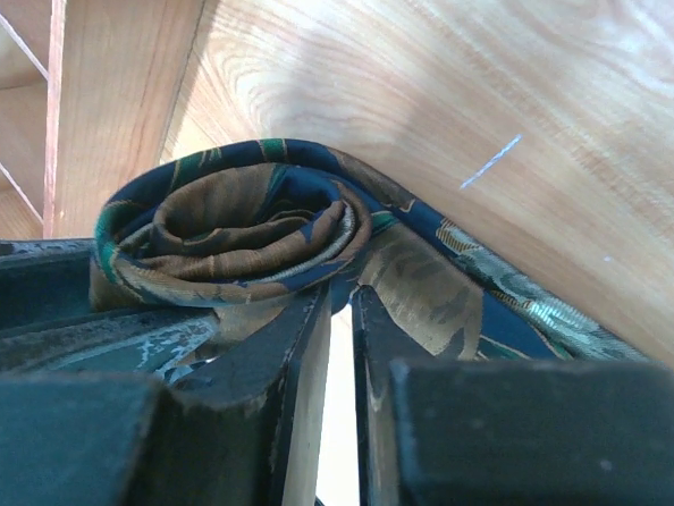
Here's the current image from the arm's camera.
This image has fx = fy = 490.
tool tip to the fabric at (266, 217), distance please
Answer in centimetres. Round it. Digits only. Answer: 3
